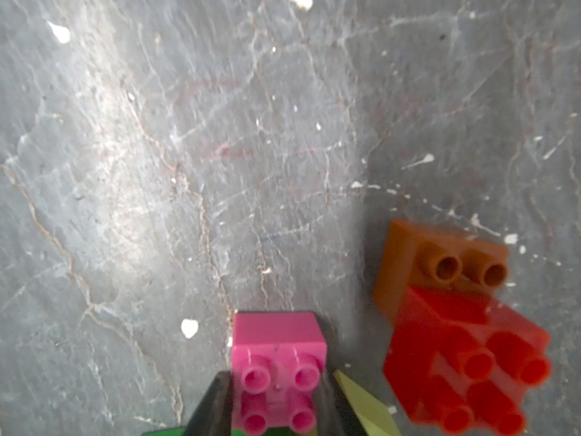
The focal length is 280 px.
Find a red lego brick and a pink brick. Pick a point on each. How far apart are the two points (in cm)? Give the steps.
Red lego brick: at (464, 363), depth: about 7.2 cm
Pink brick: at (277, 341), depth: about 9.2 cm
Gap in the image plane: about 4.8 cm
Depth gap = 9.2 - 7.2 = 2.0 cm
Straight-line distance = sqrt(gap in the image plane^2 + depth gap^2) = sqrt(4.8^2 + 2.0^2) = 5.2 cm
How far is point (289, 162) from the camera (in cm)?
9.6
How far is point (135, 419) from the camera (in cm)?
11.8
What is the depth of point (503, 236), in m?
0.109
